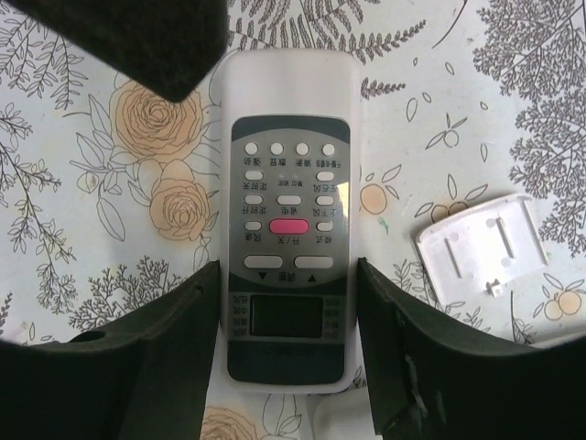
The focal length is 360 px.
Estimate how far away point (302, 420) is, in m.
0.154
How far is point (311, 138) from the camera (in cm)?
13.6
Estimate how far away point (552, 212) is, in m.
0.151
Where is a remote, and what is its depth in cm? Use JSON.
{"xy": [291, 114], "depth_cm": 13.6}
